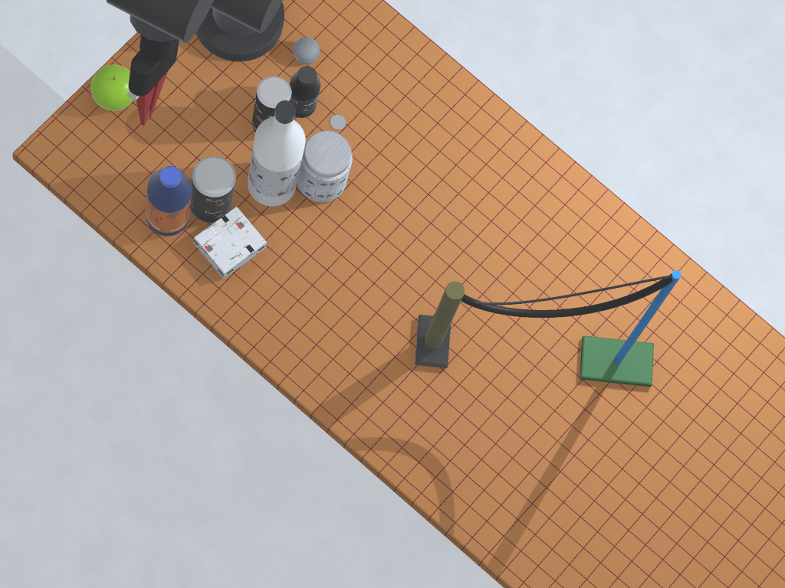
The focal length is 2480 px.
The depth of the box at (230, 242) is 380cm.
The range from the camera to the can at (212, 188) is 373cm.
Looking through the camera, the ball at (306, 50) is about 390cm away.
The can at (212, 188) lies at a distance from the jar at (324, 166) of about 17cm.
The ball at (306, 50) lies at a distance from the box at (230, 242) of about 34cm.
